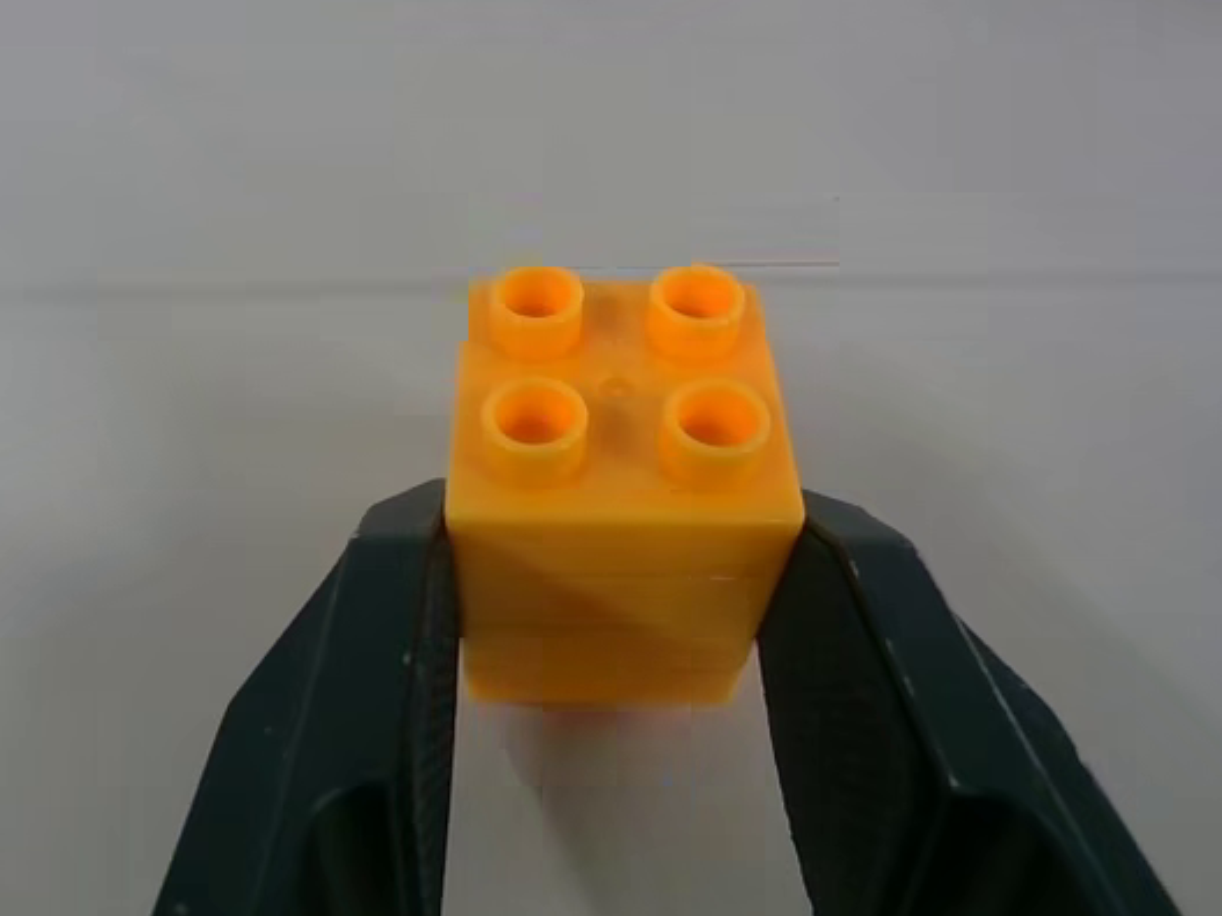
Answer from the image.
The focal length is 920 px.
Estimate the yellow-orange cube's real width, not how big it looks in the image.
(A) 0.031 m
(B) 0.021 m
(A) 0.031 m
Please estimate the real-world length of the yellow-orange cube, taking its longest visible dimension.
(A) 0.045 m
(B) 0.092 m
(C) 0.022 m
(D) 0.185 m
(A) 0.045 m
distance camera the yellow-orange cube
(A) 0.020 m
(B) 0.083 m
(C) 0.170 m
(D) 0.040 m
(B) 0.083 m
